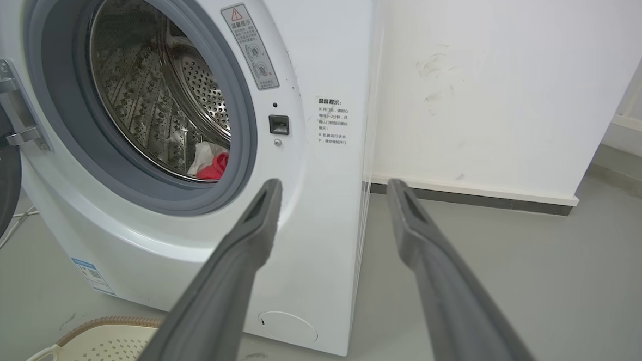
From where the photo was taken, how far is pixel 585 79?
0.652 metres

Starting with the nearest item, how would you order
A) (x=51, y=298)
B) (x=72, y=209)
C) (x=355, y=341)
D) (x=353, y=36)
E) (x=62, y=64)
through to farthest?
(x=353, y=36), (x=62, y=64), (x=72, y=209), (x=355, y=341), (x=51, y=298)

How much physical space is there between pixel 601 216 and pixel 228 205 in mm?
1192

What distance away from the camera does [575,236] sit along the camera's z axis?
78.2 cm

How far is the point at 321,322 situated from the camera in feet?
1.542

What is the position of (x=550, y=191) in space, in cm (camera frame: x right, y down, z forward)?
(75.3, 3.8, 83.3)

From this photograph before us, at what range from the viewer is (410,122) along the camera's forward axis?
0.841m

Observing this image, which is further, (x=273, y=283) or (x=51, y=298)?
(x=51, y=298)

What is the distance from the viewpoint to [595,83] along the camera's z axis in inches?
25.60

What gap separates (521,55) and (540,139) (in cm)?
26.1

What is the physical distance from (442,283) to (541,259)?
899mm

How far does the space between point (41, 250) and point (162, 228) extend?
0.651 meters

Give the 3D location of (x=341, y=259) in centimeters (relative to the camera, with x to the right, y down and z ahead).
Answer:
(2.8, 10.9, 37.0)

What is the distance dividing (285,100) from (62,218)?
0.510 meters

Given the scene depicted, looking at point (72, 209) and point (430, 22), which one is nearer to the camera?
point (72, 209)

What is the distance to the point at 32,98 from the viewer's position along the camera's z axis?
0.377 meters

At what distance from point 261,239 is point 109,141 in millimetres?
524

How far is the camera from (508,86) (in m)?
0.713

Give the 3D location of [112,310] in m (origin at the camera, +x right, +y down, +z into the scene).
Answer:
(-0.485, 0.302, 0.625)

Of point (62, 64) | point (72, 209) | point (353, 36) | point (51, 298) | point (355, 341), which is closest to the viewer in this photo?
point (353, 36)

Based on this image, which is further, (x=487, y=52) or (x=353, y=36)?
(x=487, y=52)

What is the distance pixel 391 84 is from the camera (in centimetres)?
79.7

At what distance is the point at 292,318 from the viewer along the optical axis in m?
0.483
